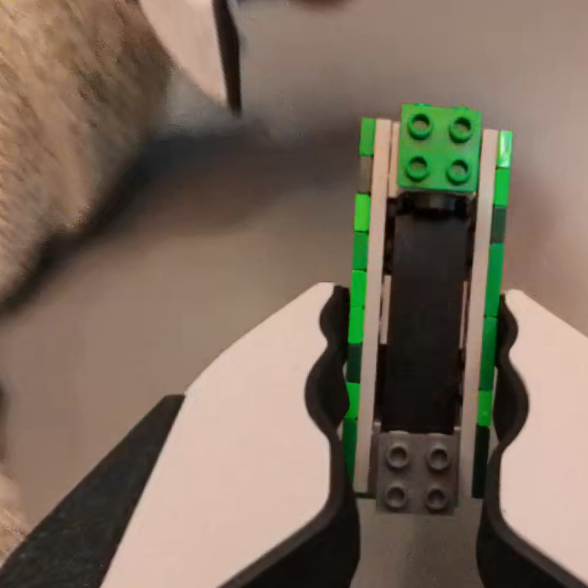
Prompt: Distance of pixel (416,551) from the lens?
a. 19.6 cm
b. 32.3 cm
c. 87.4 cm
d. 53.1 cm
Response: a

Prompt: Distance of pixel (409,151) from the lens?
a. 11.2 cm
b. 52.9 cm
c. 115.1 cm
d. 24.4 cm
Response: a

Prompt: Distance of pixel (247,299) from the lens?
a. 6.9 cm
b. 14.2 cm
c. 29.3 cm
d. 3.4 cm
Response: c

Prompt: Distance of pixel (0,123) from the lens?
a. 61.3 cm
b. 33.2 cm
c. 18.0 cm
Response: b

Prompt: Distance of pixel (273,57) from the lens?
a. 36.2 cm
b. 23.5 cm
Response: a

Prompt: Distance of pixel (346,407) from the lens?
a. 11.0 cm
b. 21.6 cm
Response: a

